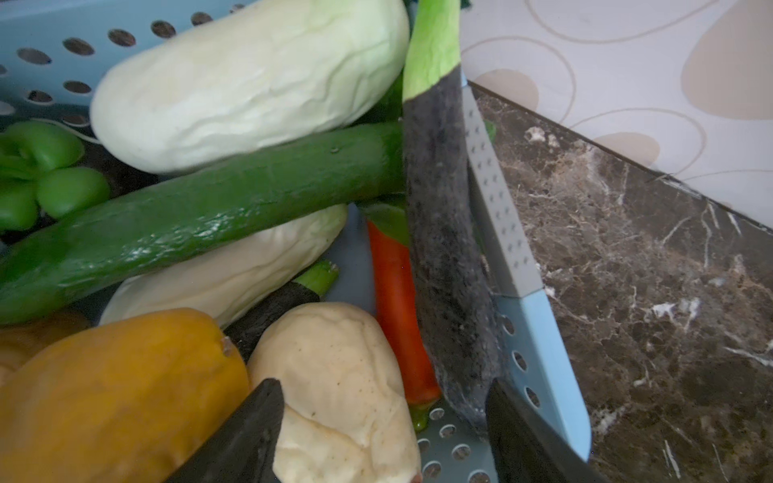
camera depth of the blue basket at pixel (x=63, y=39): 9.6 centimeters.
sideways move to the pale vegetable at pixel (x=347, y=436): 1.2 centimeters left.
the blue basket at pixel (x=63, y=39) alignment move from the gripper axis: 11.2 centimeters left / 10.5 centimeters up.
